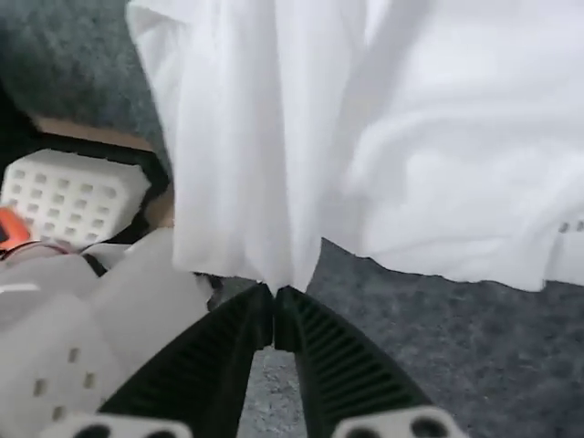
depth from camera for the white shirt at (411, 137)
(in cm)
approximately 12.9 cm

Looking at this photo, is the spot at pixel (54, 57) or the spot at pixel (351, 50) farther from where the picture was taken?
the spot at pixel (54, 57)

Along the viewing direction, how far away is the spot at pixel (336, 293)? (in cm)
approximately 17.5 cm

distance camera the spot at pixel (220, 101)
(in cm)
approximately 13.6 cm

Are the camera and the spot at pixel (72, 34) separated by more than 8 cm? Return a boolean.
true

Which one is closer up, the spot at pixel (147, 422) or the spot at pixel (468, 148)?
the spot at pixel (147, 422)

